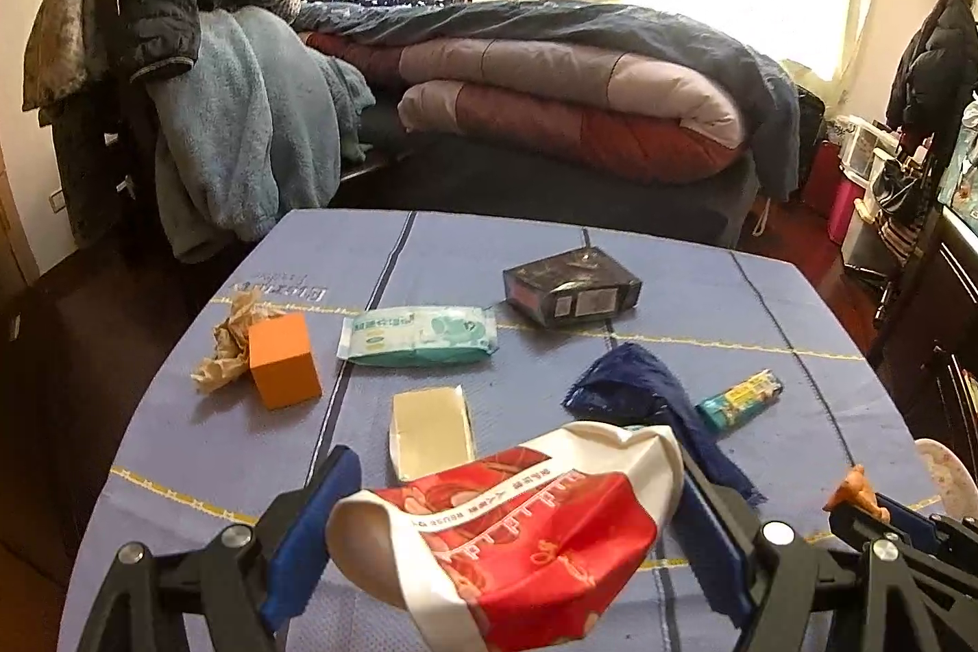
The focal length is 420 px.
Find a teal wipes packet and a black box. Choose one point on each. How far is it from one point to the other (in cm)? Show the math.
Teal wipes packet: at (406, 334), depth ~ 24.4 cm
Black box: at (578, 285), depth ~ 27.0 cm
Difference in the image plane ~ 11.0 cm
Depth difference = 27.0 - 24.4 = 2.6 cm
Total distance = sqrt(difference in the image plane**2 + depth difference**2) = sqrt(11.0**2 + 2.6**2) = 11.3 cm
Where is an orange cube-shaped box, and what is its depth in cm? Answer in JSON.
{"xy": [281, 359], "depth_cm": 19.2}
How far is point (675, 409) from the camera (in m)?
0.188
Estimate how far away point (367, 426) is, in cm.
20.9
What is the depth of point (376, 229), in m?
0.366
